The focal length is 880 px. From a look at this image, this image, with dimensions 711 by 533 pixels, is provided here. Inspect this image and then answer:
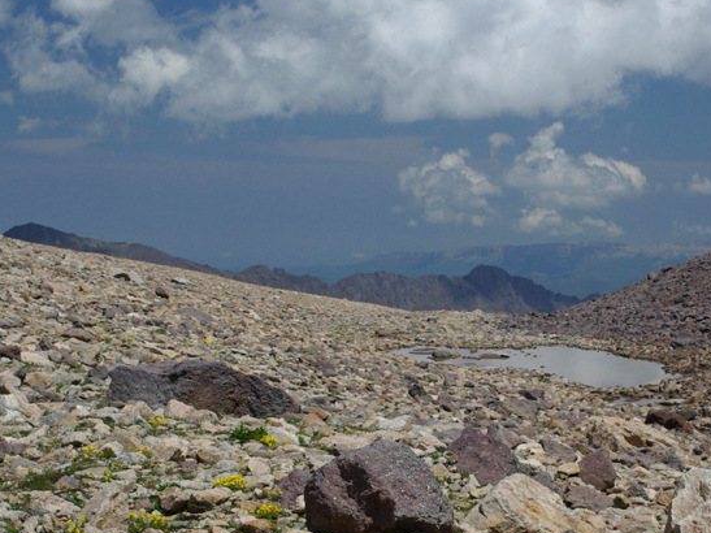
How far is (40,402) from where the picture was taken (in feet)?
44.3

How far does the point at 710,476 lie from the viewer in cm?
957

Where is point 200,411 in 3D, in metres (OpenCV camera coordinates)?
(-2.34, 2.22, 13.38)

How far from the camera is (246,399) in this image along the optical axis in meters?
13.9

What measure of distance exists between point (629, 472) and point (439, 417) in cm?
436

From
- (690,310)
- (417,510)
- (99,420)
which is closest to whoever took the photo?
(417,510)

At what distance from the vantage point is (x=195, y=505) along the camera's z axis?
32.0 feet

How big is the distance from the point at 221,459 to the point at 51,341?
6.91m

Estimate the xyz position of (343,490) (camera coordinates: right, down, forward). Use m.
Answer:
(-0.12, 2.37, 9.17)

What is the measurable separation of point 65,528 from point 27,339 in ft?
25.7

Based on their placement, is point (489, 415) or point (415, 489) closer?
point (415, 489)

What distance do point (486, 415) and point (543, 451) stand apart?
14.6 feet

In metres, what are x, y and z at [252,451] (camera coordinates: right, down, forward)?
(-1.34, 2.44, 11.53)

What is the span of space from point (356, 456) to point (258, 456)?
2.34 meters

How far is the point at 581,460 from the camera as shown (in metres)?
12.7

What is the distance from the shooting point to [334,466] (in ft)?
30.9

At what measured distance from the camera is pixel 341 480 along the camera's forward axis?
30.4 feet

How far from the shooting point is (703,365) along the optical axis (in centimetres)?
2885

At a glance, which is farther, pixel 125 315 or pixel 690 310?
pixel 690 310

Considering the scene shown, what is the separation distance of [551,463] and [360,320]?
22.7 meters

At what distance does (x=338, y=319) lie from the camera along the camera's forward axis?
3365 cm

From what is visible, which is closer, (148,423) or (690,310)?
(148,423)

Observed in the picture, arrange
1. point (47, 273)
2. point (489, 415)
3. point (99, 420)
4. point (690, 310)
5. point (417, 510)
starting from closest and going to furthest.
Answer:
point (417, 510) → point (99, 420) → point (489, 415) → point (47, 273) → point (690, 310)
